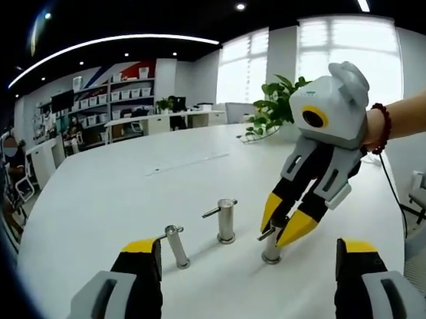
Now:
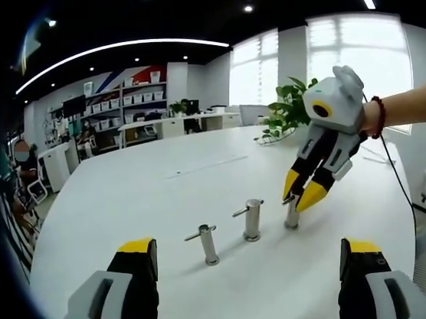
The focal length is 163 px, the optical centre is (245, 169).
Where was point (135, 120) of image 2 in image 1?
[122, 116]
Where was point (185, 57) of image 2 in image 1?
[175, 54]
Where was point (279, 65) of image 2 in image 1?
[268, 64]
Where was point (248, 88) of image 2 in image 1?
[236, 86]
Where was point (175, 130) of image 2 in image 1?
[160, 127]
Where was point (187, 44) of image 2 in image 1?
[177, 41]
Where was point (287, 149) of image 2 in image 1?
[270, 148]
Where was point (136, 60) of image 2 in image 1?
[126, 55]
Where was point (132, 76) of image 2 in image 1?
[121, 71]
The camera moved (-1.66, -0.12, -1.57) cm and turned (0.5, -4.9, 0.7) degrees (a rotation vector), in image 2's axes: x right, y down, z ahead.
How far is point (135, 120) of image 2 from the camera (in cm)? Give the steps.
Same point in image 1: (122, 116)
Lens distortion: too large to triangulate
Depth by eye ≈ 392.3 cm
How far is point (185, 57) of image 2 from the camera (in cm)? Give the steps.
Same point in image 1: (175, 54)
Lens distortion: too large to triangulate
Depth by eye ≈ 432.8 cm
